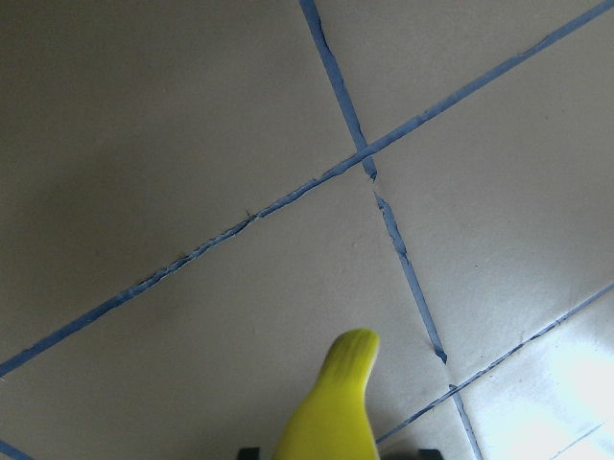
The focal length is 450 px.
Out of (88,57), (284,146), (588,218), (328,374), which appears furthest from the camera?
(588,218)

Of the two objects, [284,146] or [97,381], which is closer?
[284,146]

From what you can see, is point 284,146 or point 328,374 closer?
point 328,374

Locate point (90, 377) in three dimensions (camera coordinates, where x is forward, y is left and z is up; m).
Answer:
(0.380, 0.185, -0.123)

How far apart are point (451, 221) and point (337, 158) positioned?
15.5 centimetres

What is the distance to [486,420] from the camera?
67.6 cm

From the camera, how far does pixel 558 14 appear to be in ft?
1.263

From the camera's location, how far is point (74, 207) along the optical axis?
1.022ft

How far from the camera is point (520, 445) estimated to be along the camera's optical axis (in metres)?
0.764

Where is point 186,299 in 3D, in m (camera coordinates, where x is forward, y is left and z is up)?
(0.380, 0.103, -0.057)

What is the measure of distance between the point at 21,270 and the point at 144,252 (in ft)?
0.274

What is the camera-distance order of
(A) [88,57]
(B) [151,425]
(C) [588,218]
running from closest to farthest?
(A) [88,57], (B) [151,425], (C) [588,218]

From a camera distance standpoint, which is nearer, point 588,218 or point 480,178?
point 480,178

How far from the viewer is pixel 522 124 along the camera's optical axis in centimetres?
42.8

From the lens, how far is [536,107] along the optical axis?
1.394 ft

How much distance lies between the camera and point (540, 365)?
659mm

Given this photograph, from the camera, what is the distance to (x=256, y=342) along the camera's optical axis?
43.2cm

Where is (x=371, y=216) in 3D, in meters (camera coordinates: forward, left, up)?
(0.412, -0.059, 0.015)

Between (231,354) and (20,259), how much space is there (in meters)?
0.198

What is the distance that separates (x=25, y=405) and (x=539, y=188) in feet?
1.745

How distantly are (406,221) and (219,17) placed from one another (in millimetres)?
245

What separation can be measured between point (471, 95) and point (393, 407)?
1.276 ft

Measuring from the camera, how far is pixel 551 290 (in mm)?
577
